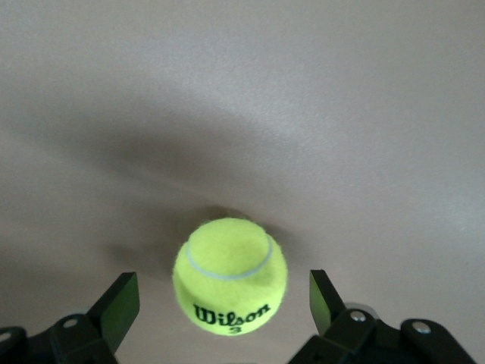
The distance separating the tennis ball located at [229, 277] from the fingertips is 1.5 centimeters.
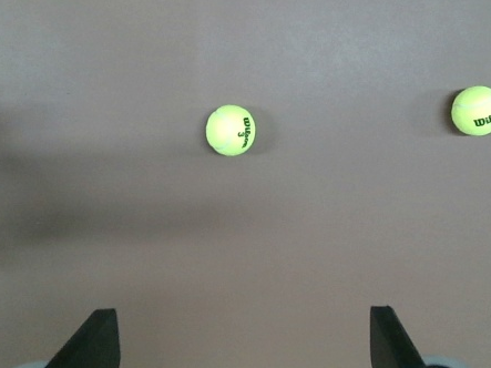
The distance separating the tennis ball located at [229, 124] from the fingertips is 40.9 centimeters.
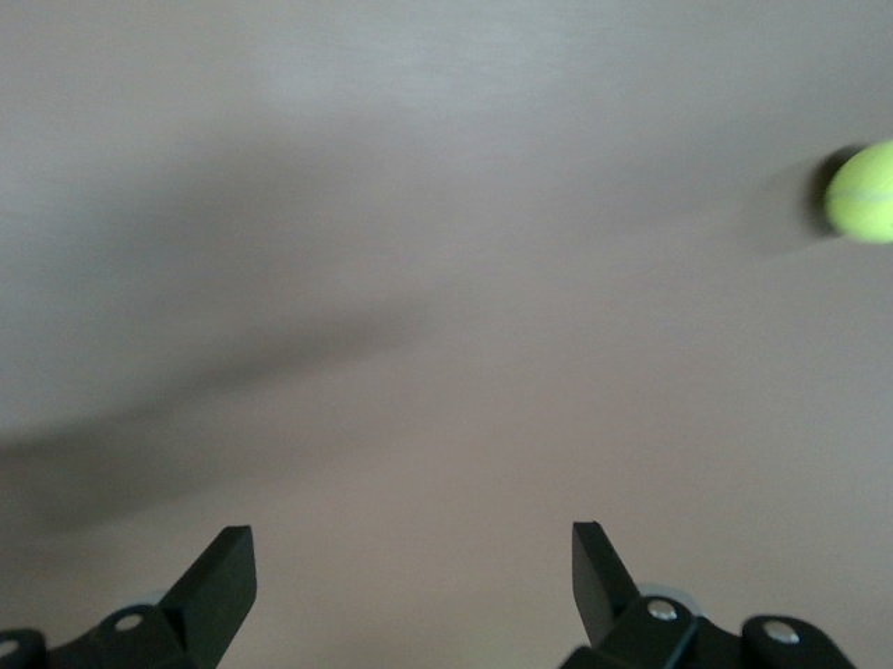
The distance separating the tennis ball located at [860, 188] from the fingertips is 39.3 centimeters.
